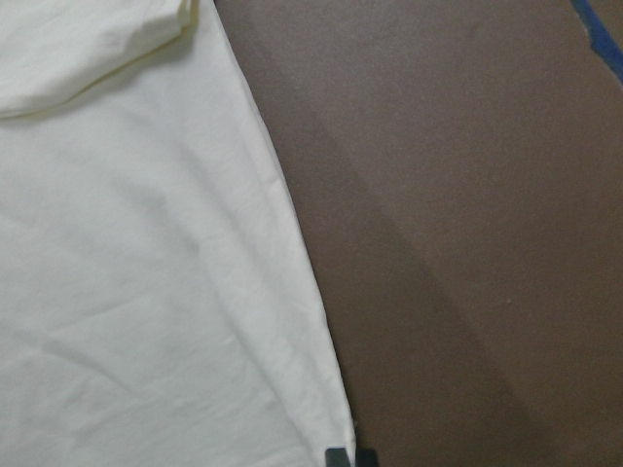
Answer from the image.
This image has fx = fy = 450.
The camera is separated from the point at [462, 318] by 18.7 cm.
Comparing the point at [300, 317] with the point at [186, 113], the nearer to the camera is the point at [300, 317].
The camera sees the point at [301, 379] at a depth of 18.5 cm.
